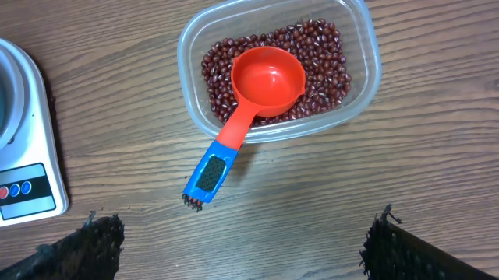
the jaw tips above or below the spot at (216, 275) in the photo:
above
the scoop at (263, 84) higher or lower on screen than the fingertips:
higher
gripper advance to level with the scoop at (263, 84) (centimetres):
17
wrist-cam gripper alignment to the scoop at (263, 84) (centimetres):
right by 1 / up by 2
